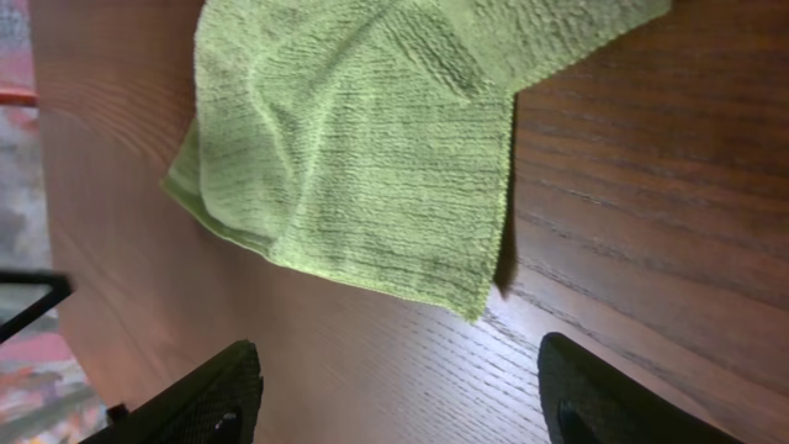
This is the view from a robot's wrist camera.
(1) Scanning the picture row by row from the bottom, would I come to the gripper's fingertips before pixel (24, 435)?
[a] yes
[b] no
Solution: b
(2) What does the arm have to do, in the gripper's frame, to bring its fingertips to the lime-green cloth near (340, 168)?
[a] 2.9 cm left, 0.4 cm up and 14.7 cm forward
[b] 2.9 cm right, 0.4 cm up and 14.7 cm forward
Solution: a
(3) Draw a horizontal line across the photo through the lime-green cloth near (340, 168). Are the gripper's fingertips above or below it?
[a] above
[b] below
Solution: b
